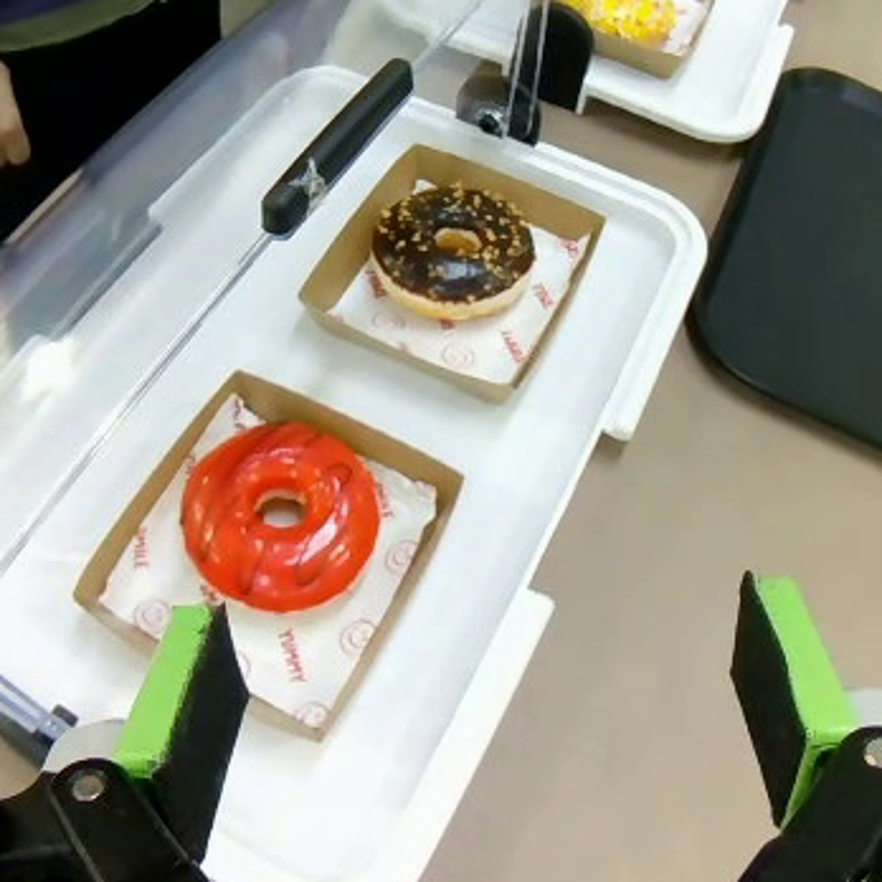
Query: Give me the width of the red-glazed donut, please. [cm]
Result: Approx. 9.1 centimetres.
